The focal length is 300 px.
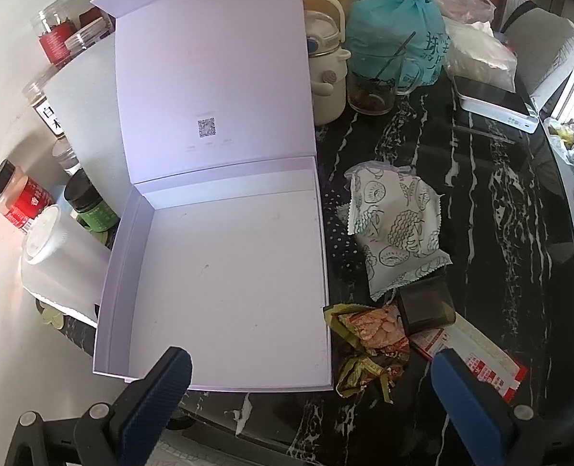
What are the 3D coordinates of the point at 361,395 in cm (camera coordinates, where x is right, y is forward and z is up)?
(7.3, 25.7, -16.3)

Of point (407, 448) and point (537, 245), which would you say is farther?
point (537, 245)

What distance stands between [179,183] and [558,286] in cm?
53.4

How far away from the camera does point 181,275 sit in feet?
1.145

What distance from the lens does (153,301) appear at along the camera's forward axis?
336mm

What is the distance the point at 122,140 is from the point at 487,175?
52.1 centimetres

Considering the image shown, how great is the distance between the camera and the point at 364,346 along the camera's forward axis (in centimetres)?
26.1

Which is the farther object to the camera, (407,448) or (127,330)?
(127,330)

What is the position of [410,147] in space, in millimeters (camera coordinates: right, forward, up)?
(187, 417, 137)

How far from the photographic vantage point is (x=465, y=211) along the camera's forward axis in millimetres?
351

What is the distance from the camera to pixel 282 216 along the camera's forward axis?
0.370m

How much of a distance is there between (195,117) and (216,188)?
99mm

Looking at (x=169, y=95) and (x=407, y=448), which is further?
(x=169, y=95)

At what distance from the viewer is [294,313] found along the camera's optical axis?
0.308 metres

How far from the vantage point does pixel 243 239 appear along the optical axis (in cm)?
36.2

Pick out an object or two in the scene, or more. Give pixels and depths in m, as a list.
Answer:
- open lilac box (219, 286): 0.335 m

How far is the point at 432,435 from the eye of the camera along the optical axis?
22.3cm

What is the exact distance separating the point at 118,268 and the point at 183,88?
225 mm
